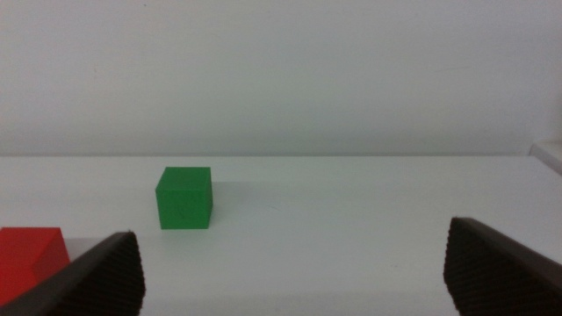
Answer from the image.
the green cube @ <184, 191> sideways distance from gripper:
Left 10.6 cm
TCP approach offset of the green cube @ <184, 191>:
27.5 cm
the red cube @ <33, 254> ahead of fingertips along the gripper's pointing direction:
16.5 cm
the red cube @ <33, 254> lateral offset from jaws:
Left 20.0 cm
